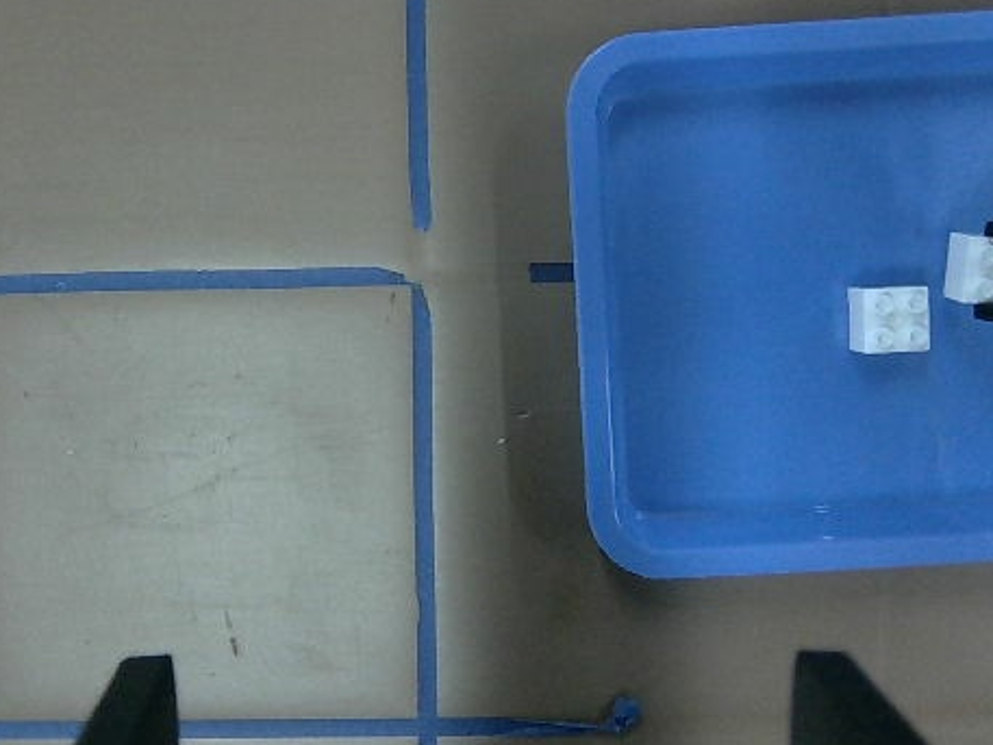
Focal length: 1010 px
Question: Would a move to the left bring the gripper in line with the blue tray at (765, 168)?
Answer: No

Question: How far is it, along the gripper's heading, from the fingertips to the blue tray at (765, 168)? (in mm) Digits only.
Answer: 370

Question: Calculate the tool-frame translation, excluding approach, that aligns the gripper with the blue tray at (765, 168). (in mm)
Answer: right 166 and up 85

